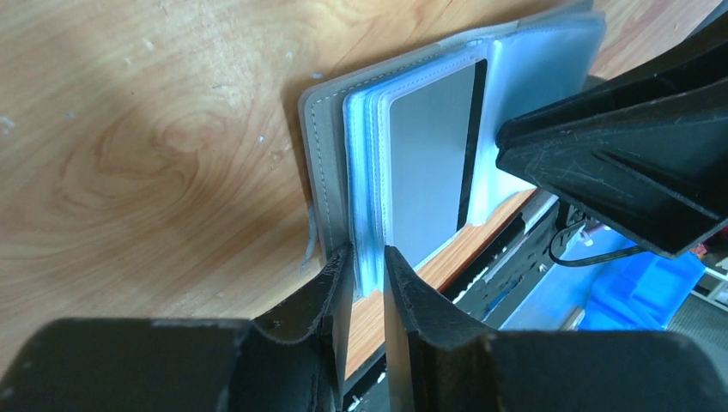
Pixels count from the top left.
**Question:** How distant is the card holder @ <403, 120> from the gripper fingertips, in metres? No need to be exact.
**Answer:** Approximately 0.06 m.

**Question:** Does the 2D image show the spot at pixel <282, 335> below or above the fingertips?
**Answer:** Below.

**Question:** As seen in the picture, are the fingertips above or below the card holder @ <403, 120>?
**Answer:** Below.

